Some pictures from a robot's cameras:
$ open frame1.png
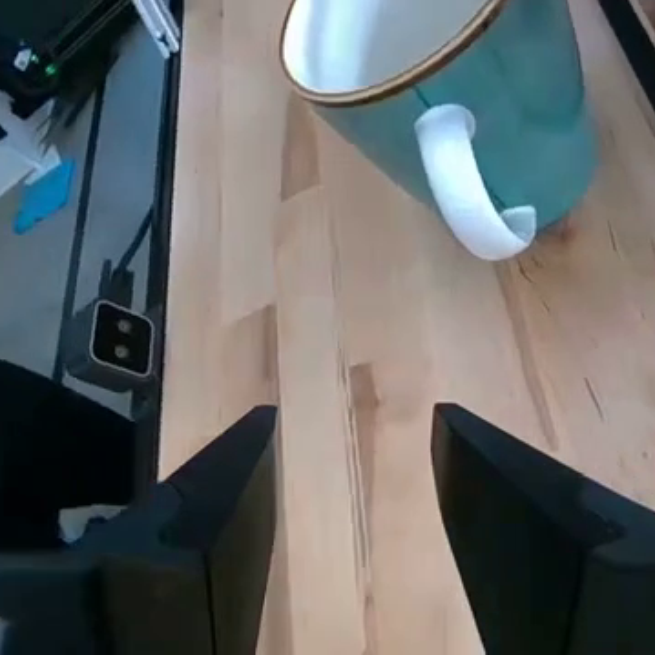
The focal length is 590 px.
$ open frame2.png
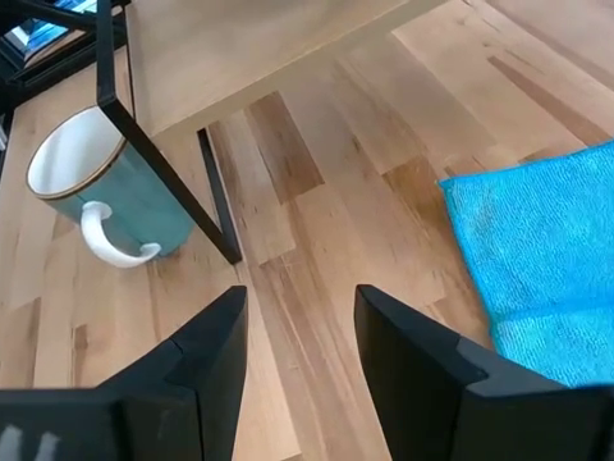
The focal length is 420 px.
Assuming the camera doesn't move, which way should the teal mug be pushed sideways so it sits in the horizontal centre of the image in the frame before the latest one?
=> left
